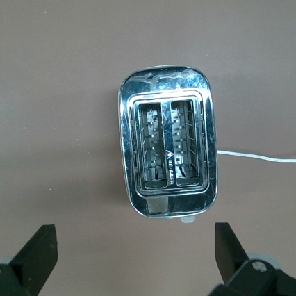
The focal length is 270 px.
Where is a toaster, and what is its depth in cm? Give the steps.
Position in the image: (167, 144)
Opposite edges: (160, 66), (177, 217)
Span in the image = sqrt((177 - 160)^2 + (217 - 66)^2) = 152 px
Real span: about 24.8 cm
Distance = focal length * real span / span in the image = 270 * 24.8 / 152 = 44.1 cm
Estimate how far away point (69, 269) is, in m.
0.64
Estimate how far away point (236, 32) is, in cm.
59.6
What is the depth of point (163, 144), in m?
0.44
